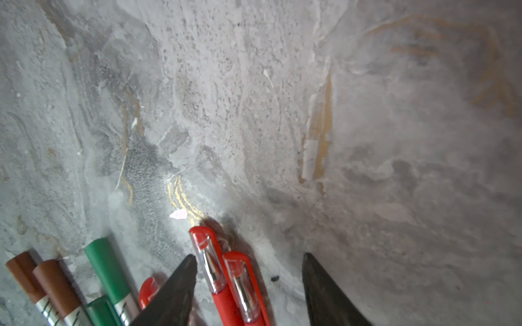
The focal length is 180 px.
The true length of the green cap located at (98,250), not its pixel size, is 4.2 centimeters.
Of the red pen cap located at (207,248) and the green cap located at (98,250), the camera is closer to the red pen cap.
